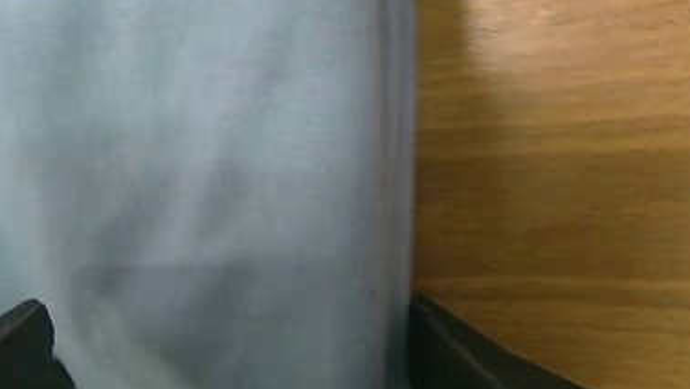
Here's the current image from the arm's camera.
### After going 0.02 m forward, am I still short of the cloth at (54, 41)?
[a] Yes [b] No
[a] Yes

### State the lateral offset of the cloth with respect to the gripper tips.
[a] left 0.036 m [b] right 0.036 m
[a] left 0.036 m

